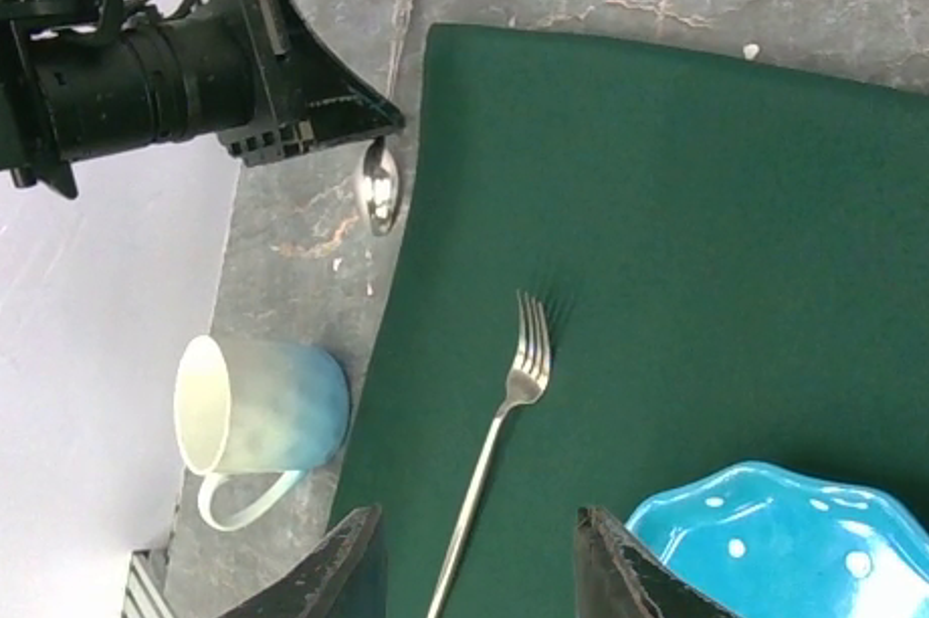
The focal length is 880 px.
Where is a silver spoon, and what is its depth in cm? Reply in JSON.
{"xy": [382, 176], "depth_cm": 55.3}
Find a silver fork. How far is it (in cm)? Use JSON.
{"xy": [532, 368], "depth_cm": 43.9}
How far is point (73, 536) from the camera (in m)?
0.864
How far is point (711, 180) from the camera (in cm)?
35.3
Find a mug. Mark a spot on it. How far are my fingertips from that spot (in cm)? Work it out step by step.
Where the fingertips would meet: pixel (478, 525), depth: about 15.0 cm
Mug: pixel (263, 388), depth: about 54.0 cm
Ahead = object depth - fingertip depth = 54.0 - 15.0 = 39.0 cm
Right of the fingertips: about -13.7 cm
Down from the fingertips: about -4.0 cm
Total distance = sqrt(ahead^2 + right^2 + down^2) = sqrt(39.0^2 + (-13.7)^2 + (-4.0)^2) = 41.5 cm
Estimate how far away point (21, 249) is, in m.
0.725
